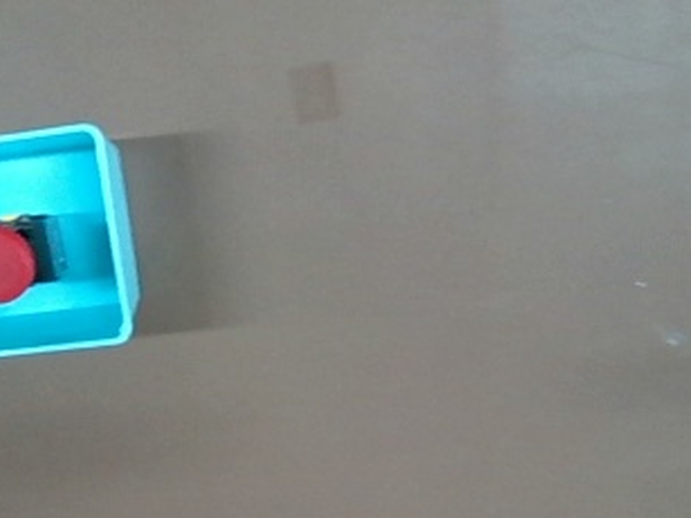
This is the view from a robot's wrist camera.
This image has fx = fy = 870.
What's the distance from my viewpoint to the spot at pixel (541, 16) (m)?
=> 0.48 metres
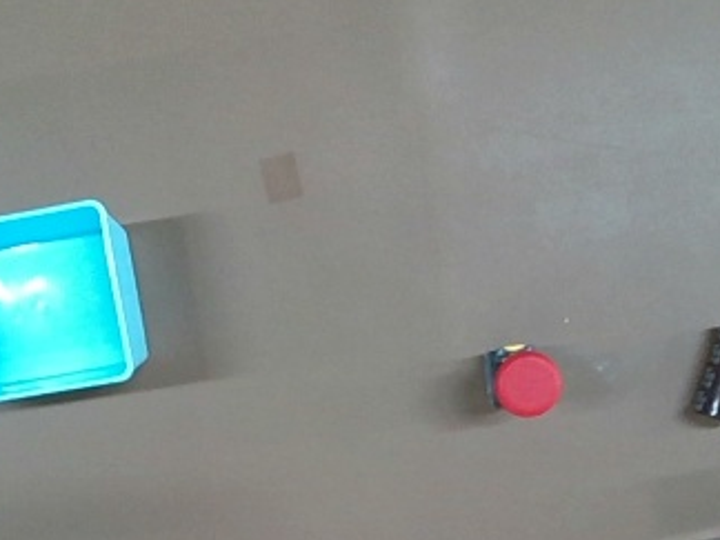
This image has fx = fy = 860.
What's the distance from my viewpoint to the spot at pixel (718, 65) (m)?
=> 0.58 metres
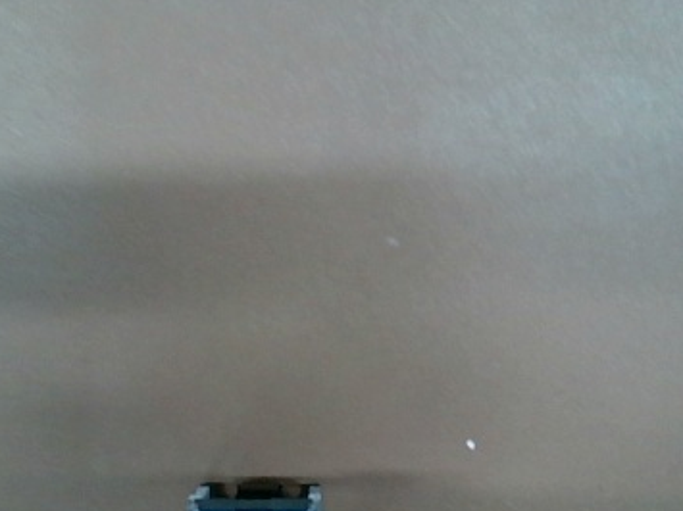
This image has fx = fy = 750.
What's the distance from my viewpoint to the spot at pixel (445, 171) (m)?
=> 0.16 metres
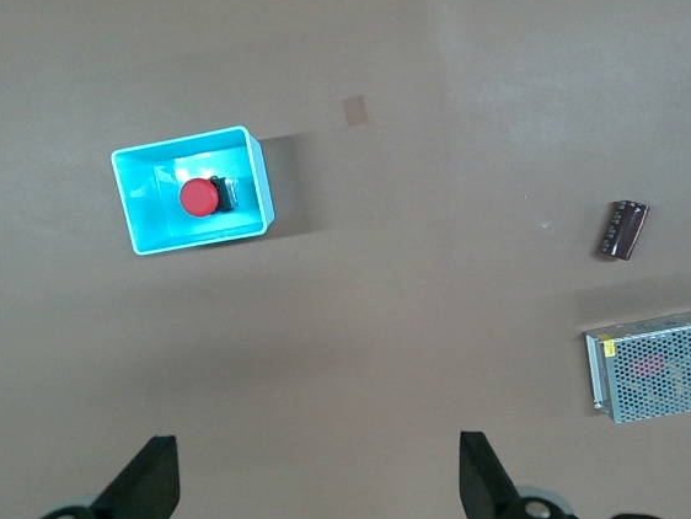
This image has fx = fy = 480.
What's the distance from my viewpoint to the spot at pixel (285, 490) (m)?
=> 0.60 metres
